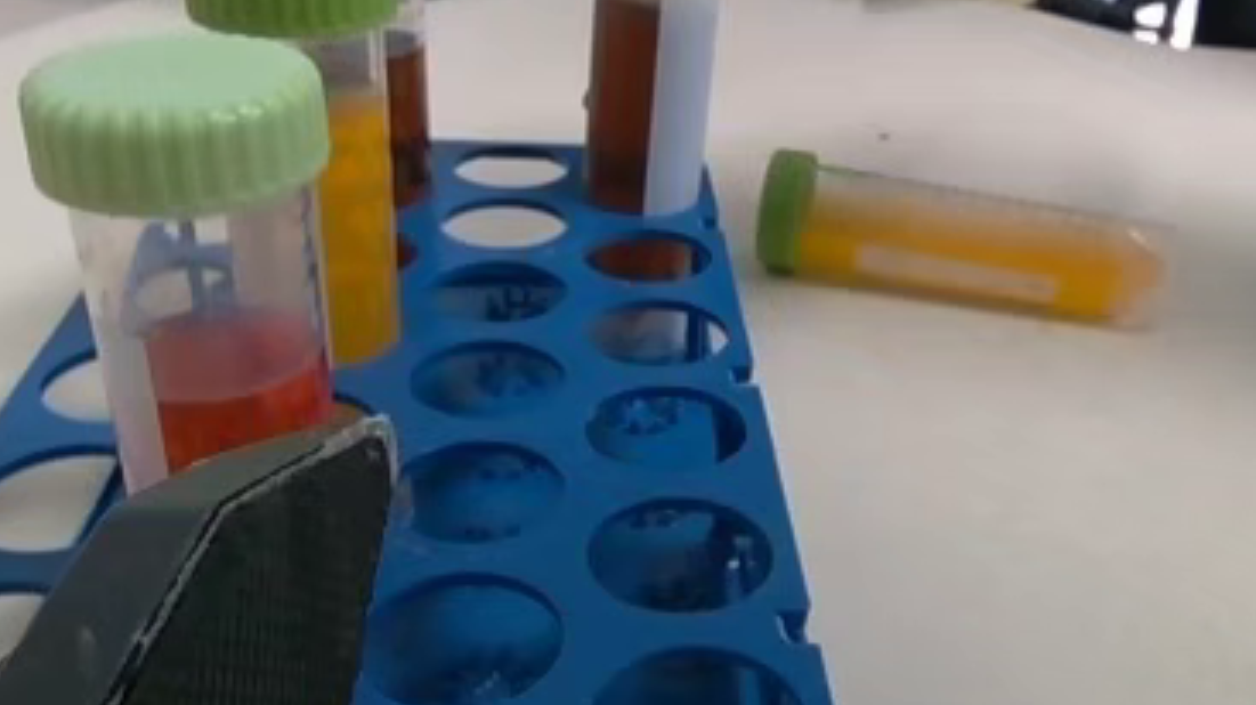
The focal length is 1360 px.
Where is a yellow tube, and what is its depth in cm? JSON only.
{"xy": [833, 224], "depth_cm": 37.5}
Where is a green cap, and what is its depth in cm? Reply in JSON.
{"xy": [179, 121], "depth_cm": 15.0}
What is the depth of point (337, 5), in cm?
21.5
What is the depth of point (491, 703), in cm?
18.3
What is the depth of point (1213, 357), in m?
0.36
